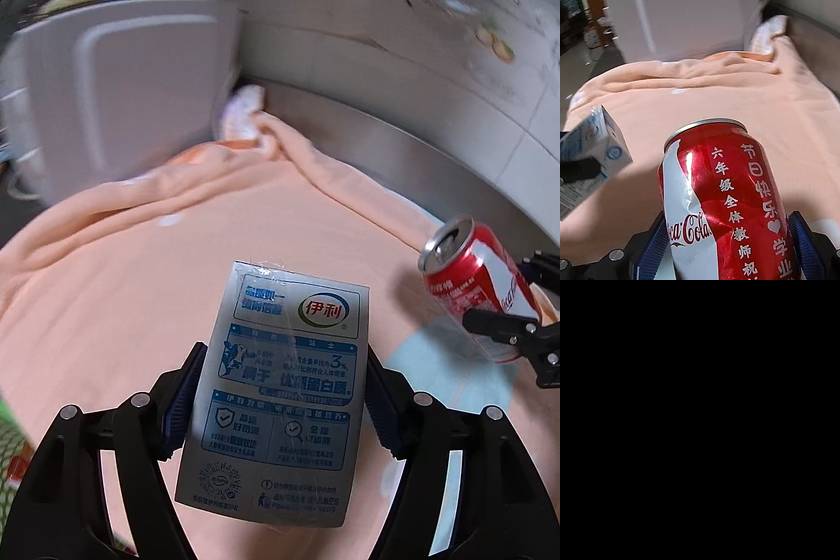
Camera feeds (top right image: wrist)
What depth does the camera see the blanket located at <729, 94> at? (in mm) 348 mm
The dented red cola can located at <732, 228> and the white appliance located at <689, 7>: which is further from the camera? The white appliance
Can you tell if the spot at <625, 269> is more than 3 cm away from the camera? Yes
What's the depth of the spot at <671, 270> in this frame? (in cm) 18.2 cm
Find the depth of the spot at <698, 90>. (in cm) 37.2 cm
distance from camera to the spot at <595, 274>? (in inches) 2.2 in
